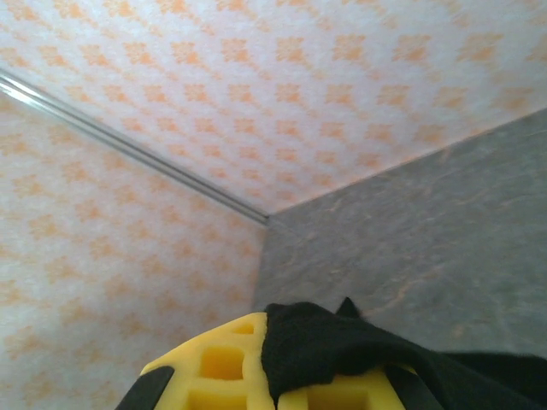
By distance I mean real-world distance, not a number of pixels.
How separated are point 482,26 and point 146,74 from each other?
0.56 meters

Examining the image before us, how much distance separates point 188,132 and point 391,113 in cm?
44.7

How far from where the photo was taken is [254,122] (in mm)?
709

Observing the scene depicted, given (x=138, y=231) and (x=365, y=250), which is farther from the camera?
(x=138, y=231)

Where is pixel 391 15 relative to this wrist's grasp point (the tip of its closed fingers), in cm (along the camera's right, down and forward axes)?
(16.1, -29.7, 37.1)

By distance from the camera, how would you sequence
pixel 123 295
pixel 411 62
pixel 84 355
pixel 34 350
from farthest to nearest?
pixel 123 295, pixel 84 355, pixel 34 350, pixel 411 62

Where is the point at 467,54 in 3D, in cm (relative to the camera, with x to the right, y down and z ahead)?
(28.5, -22.1, 49.3)

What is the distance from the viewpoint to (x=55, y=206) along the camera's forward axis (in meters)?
0.72

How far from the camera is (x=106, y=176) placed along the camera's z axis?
0.81 meters

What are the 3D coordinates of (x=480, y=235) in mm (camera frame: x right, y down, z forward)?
(322, 52, 524)

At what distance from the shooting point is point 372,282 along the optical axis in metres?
0.64

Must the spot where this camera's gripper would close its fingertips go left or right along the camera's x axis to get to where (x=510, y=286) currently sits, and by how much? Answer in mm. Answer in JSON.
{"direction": "right", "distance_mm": 326}

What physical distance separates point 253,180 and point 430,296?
530 millimetres

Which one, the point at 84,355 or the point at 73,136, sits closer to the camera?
the point at 84,355

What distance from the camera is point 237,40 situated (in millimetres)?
543

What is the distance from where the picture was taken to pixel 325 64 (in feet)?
1.81

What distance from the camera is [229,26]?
0.52 meters

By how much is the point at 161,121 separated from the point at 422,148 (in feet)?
1.88

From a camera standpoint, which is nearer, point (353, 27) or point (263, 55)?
point (353, 27)

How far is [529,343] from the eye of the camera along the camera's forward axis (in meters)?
0.42

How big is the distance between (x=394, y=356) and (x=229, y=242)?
0.94 m

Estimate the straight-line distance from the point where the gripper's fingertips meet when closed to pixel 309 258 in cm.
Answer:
72.7

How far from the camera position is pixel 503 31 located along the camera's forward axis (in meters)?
0.46

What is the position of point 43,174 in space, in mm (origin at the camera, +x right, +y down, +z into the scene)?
(-509, -60, 720)

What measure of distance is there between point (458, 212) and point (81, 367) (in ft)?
2.56

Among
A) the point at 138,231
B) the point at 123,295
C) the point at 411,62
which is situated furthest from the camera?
the point at 138,231

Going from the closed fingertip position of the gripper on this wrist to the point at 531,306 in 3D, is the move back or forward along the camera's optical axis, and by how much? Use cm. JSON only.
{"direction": "forward", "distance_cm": 34.2}
